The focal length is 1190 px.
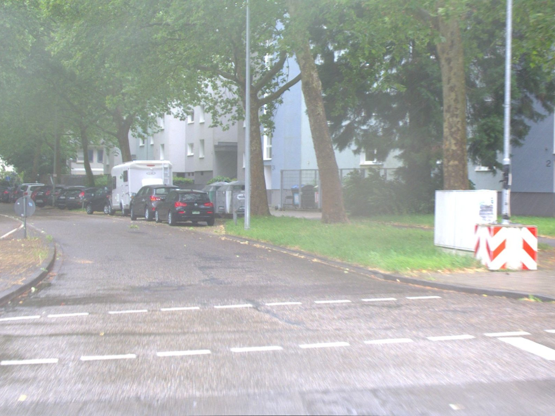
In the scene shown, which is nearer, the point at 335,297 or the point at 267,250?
the point at 335,297

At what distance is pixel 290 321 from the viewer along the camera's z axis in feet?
43.9

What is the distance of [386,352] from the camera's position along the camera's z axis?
440 inches

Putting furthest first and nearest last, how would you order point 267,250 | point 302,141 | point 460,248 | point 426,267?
point 302,141
point 267,250
point 460,248
point 426,267

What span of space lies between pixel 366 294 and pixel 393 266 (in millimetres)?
3421

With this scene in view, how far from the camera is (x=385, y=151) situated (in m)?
54.9

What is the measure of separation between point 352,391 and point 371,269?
1216cm

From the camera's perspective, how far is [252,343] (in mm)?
11709

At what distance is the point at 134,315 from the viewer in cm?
1409

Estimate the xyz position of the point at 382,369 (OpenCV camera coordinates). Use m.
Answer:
(0.88, 1.34, 9.93)

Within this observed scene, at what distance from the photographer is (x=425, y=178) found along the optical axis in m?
51.0

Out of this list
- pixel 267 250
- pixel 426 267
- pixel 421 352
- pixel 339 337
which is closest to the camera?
pixel 421 352

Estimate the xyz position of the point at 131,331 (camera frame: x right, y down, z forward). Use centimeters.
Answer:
(-171, 144, 1394)

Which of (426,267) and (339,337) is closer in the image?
(339,337)

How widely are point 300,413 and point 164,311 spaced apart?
251 inches

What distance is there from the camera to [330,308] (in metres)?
14.9

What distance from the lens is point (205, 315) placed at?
14188mm

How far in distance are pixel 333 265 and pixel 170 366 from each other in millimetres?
12349

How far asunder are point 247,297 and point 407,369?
6371 mm

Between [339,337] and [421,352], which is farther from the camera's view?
[339,337]

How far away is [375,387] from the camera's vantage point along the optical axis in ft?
29.7

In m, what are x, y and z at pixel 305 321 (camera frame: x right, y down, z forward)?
(0.33, 1.31, 13.75)

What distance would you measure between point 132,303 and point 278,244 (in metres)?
15.3
